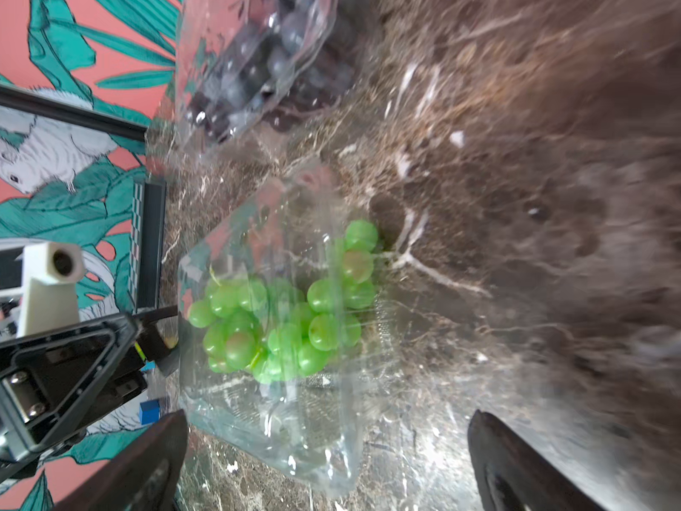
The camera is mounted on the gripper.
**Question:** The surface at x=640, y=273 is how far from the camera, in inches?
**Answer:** roughly 3.9 inches

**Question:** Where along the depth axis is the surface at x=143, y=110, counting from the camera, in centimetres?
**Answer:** roughly 65.9 centimetres

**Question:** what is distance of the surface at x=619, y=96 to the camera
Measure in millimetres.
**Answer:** roughly 106 millimetres

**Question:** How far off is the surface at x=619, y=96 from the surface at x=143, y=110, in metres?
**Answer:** roughly 0.835 metres

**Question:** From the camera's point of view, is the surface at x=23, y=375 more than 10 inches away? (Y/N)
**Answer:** N

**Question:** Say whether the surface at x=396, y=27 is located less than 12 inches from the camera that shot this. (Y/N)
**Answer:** Y

